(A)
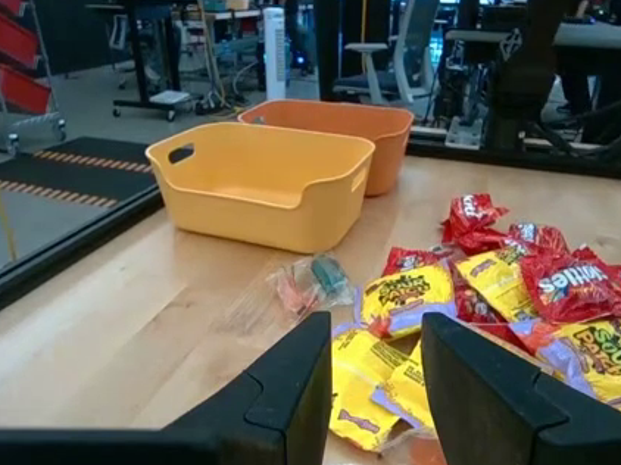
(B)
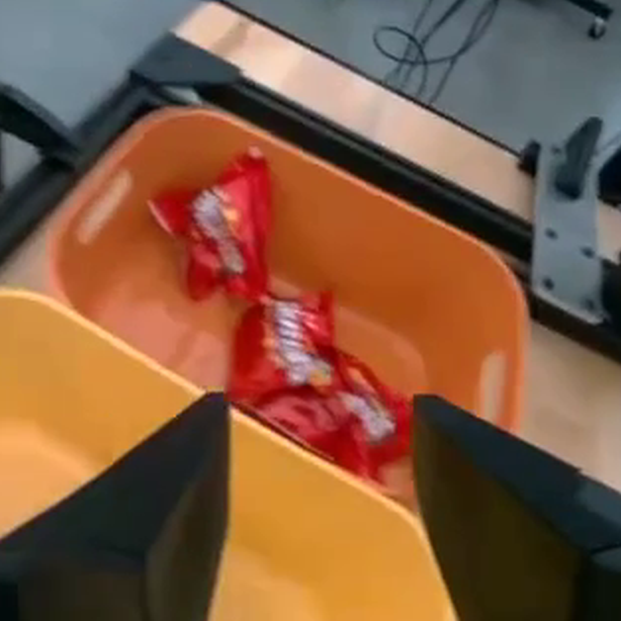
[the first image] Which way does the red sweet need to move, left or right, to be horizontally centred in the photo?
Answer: left
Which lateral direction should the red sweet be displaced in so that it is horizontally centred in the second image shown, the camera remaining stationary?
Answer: right
